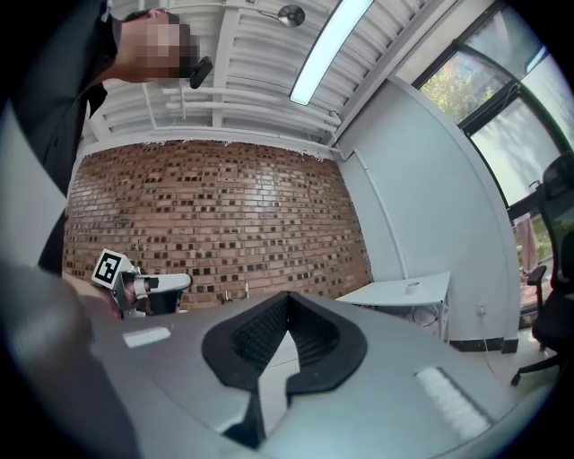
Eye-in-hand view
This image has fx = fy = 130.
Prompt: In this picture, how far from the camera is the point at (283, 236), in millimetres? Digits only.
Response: 1152

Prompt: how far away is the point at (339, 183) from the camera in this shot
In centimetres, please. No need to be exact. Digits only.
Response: 170

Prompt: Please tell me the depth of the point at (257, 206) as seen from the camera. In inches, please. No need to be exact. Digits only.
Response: 46

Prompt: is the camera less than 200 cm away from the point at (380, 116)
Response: yes

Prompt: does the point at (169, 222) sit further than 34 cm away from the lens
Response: yes

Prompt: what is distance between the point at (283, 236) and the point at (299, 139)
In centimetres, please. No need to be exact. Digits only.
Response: 123

